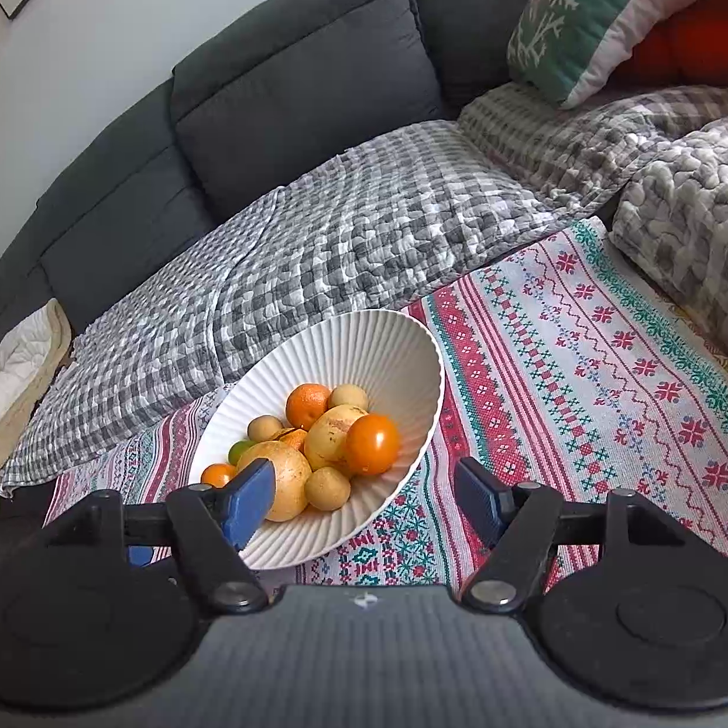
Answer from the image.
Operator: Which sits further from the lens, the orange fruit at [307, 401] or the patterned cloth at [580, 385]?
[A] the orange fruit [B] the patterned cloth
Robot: [A] the orange fruit
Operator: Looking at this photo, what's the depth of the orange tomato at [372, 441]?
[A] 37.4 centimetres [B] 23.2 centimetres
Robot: [B] 23.2 centimetres
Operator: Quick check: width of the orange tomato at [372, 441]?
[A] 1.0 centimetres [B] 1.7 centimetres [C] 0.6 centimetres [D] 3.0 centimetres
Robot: [D] 3.0 centimetres
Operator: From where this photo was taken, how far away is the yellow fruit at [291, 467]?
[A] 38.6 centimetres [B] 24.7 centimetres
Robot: [B] 24.7 centimetres
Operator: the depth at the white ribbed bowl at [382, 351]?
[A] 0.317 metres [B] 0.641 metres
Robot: [A] 0.317 metres
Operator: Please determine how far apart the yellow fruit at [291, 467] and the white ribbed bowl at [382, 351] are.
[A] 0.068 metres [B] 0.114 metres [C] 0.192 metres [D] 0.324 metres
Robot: [B] 0.114 metres
